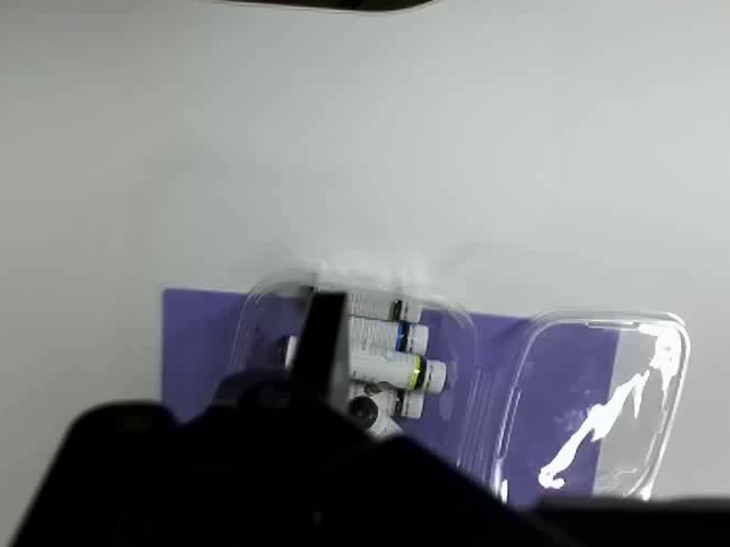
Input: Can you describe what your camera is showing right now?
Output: An open clear plastic container holding several white tubes with coloured bands sits on a purple sheet on a white surface, with dark gripper parts in front.
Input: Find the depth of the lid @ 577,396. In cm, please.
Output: 59.3 centimetres
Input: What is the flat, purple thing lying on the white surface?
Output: A purple sheet or mat
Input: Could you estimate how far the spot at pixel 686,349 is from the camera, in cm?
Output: 58.0 centimetres
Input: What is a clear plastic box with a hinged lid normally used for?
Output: It is used to hold and protect items while keeping them visible.
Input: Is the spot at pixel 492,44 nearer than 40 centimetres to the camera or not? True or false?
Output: false
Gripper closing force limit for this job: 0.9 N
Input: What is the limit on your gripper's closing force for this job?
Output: 0.9 N
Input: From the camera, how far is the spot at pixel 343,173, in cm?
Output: 54.3 centimetres
